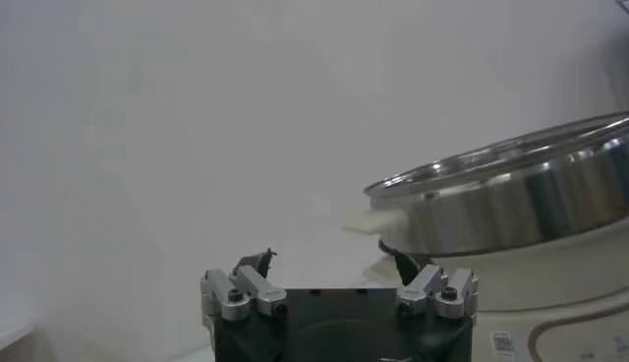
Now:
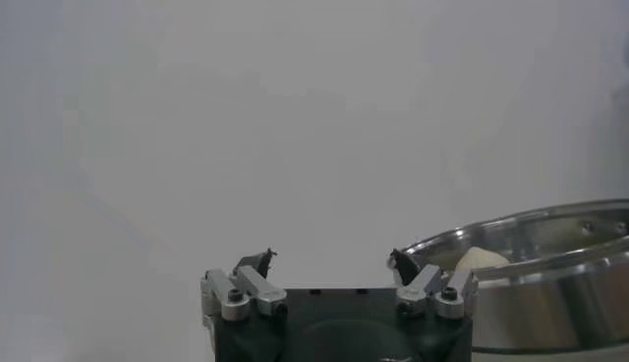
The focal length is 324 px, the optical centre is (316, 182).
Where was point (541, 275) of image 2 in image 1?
[509, 175]
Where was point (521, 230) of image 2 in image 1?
[495, 158]
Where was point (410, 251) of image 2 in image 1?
[387, 186]
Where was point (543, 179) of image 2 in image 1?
[518, 122]
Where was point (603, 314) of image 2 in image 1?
[565, 208]
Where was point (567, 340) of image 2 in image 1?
[534, 234]
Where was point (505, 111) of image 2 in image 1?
[484, 53]
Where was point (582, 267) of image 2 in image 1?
[548, 164]
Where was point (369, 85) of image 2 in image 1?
[346, 25]
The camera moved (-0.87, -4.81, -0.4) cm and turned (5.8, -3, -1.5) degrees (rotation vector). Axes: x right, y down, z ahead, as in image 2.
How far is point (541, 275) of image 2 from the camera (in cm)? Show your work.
In image 1: (509, 175)
Lens distortion: small
With the camera's turn undone = (509, 175) rotated by (-5.8, 3, 1.5) degrees = (533, 214)
Disparity in y = 214 - 275 = -61 px
Pixels from centre = 214 - 182 = 32 px
Depth = (focal length * move down - pixels from centre * move ahead) / disparity = (324 * (-4.81) - 32 * (-0.4)) / (-61) = (-1558.44 - (-12.8)) / (-61) = -1545.64 / (-61) = 25.3 cm
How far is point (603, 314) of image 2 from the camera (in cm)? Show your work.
In image 1: (565, 208)
Lens distortion: small
With the camera's turn undone = (565, 208) rotated by (-5.8, 3, 1.5) degrees = (596, 250)
Disparity in y = 250 - 314 = -64 px
Pixels from centre = 250 - 182 = 68 px
Depth = (focal length * move down - pixels from centre * move ahead) / disparity = (324 * (-4.81) - 68 * (-0.4)) / (-64) = (-1558.44 - (-27.2)) / (-64) = -1531.24 / (-64) = 23.9 cm
